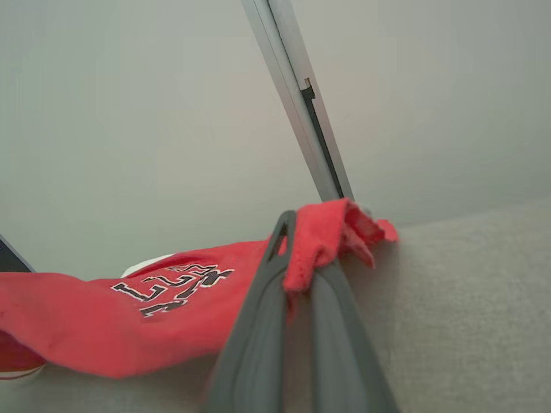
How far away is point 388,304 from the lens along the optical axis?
20.8 centimetres

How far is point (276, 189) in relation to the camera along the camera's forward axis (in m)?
0.561

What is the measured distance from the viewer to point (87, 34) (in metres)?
0.509

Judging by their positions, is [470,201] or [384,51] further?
[470,201]

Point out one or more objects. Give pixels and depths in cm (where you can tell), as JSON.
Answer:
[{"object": "metal post", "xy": [298, 114], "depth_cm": 48.3}, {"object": "bunched red hem", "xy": [333, 229]}, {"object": "pale wall", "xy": [108, 114], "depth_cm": 57.7}]

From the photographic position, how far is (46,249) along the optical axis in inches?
34.44

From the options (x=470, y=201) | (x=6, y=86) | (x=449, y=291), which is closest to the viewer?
(x=449, y=291)

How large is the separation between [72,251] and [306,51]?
84.3 centimetres

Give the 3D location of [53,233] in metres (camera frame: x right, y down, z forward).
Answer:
(-0.620, 0.074, 0.825)

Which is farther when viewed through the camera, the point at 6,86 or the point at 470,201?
the point at 6,86

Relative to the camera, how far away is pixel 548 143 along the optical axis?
0.385 metres

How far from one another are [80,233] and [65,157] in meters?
0.226

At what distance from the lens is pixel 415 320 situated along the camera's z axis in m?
0.186

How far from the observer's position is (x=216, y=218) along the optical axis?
0.639 m

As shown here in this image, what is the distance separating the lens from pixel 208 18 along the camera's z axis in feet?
1.445

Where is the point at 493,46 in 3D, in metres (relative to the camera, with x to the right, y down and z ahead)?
(0.304, -0.225, 0.350)

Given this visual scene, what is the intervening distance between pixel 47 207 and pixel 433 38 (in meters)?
0.944

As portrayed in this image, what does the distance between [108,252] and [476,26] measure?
0.938 meters
